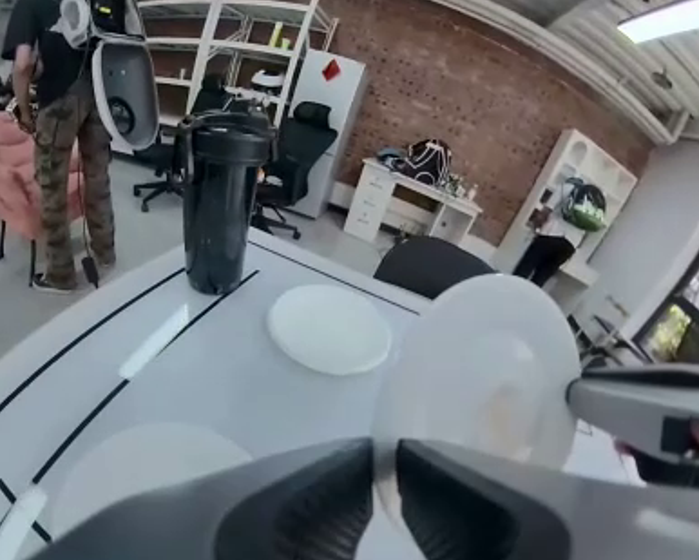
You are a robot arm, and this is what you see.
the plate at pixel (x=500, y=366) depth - 0.4 feet
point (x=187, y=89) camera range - 8.4 feet
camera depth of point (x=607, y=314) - 7.0 feet
